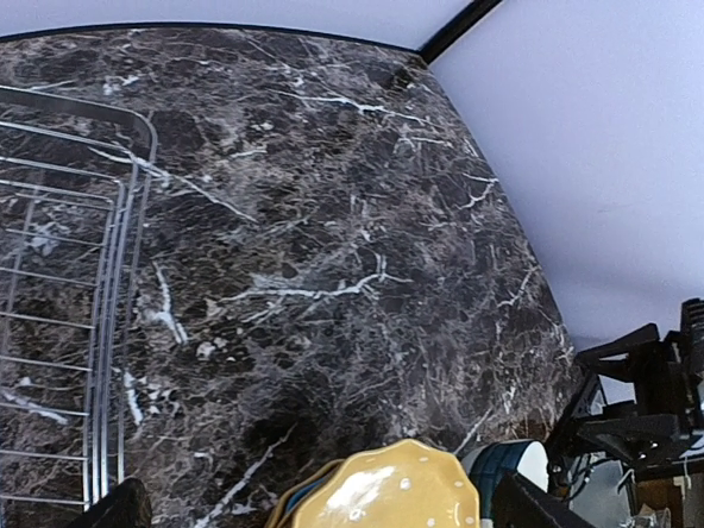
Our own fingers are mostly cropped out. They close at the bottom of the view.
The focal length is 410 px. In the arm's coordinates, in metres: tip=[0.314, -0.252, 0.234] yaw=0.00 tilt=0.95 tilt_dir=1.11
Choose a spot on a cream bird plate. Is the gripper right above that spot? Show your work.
Cream bird plate: at (398, 506)
Where the gripper would land: (164, 463)
Error right in the picture ≈ 0.167 m
Error up in the picture ≈ -0.035 m
Picture right, in the arm's axes = (cos(yaw), sin(yaw)) = (cos(0.00), sin(0.00)) = (1.000, 0.000)
Picture up, in the arm's axes = (-sin(yaw), cos(yaw)) = (0.000, 1.000)
Move = error right × picture right + error up × picture up = 0.167 × (1.000, 0.000) + (-0.035) × (0.000, 1.000) = (0.167, -0.035) m
Target = tip + move = (0.314, -0.252) + (0.167, -0.035) = (0.481, -0.287) m
Length of the move = √(0.167² + (-0.035)²) = 0.171 m
Lined up (within 0.02 m)? 0.171 ≥ 0.02, so no
